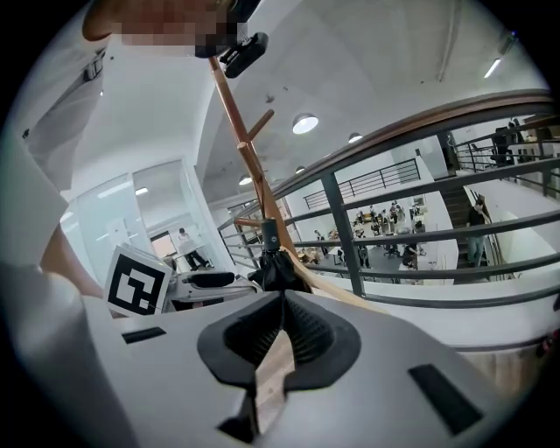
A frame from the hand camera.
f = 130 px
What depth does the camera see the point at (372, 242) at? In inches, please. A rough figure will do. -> 23 inches, roughly.
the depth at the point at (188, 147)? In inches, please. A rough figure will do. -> About 79 inches from the camera.
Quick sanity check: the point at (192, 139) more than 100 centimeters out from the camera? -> yes
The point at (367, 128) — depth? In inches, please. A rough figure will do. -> Estimated at 155 inches.
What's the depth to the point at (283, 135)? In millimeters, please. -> 4239 millimeters from the camera.
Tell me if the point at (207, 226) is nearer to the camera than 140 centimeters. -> no
